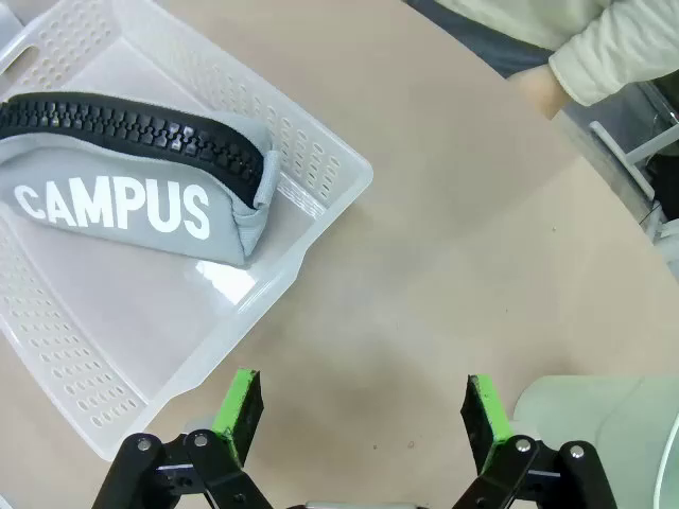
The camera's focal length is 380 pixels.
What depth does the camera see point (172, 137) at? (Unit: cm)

16.7 centimeters

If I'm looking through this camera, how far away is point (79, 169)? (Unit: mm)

189 millimeters

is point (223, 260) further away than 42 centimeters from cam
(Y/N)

N

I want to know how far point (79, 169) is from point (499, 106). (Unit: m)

0.334 meters

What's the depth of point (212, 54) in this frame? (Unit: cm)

20.1 centimeters

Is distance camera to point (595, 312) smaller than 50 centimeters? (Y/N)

Y

